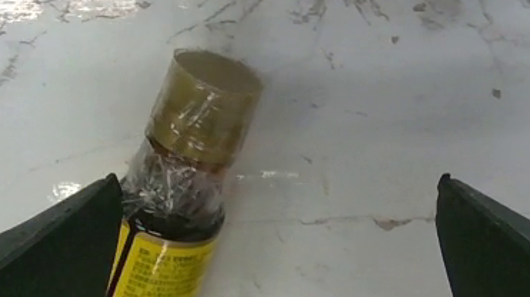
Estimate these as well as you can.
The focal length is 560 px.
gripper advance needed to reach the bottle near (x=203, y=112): 23 mm
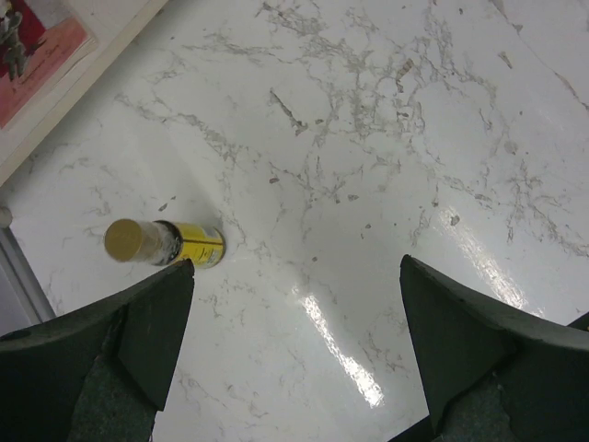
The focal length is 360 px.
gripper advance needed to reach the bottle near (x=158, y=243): 73 mm
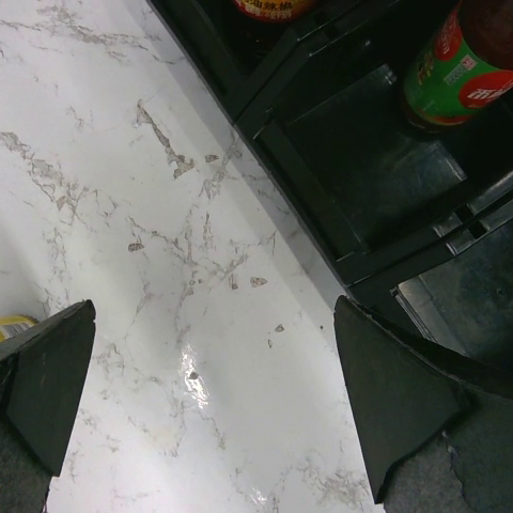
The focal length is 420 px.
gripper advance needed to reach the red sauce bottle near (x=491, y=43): 119 mm
